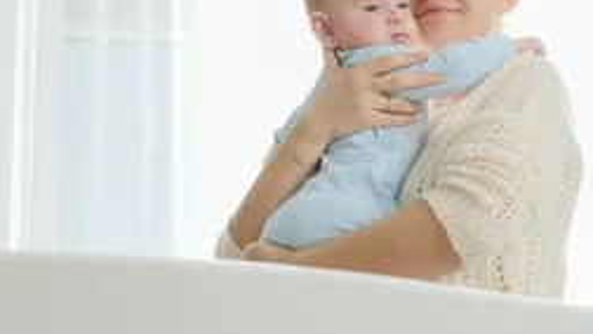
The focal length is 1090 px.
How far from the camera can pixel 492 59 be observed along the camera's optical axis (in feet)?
3.05

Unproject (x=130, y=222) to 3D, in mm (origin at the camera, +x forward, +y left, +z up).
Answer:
(1792, 270, -91)

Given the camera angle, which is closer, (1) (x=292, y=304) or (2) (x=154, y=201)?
(1) (x=292, y=304)

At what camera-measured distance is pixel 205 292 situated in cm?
46

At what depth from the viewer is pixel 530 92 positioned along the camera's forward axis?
2.88ft

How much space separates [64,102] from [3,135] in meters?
0.12

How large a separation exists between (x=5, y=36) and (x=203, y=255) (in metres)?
0.49

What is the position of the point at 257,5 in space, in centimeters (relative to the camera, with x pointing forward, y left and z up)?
(192, 7, 28)

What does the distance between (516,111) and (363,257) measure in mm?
178

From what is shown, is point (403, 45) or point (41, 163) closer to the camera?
point (403, 45)

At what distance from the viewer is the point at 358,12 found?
101 centimetres

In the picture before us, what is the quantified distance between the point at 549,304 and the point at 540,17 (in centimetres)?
156

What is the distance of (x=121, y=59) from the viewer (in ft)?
6.13

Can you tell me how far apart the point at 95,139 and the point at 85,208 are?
116 mm

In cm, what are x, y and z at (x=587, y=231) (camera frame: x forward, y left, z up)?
(188, -51, -11)

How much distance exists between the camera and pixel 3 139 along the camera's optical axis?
5.83ft

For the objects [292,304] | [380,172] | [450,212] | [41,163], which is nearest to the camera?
[292,304]

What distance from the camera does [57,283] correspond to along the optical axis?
0.44 meters

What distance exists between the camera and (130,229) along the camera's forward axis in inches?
70.4

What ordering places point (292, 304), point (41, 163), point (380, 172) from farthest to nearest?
1. point (41, 163)
2. point (380, 172)
3. point (292, 304)

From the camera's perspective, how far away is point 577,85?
1977mm

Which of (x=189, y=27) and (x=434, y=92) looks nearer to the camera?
(x=434, y=92)

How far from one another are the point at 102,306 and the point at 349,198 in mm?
458
